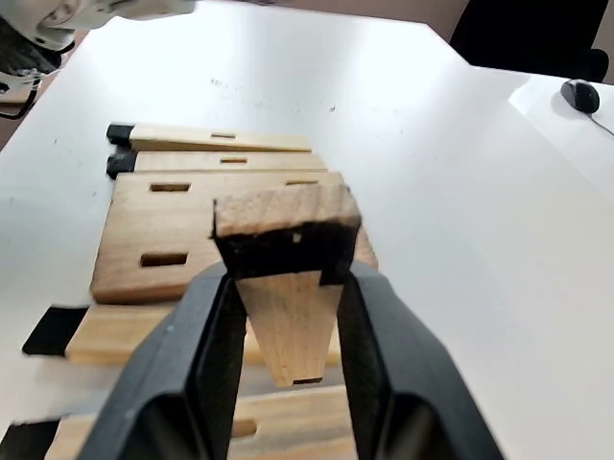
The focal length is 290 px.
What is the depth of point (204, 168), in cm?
31.5
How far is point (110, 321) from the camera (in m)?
0.20
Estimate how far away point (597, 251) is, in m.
0.34
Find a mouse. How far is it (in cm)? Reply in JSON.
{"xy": [578, 93], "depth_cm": 59.8}
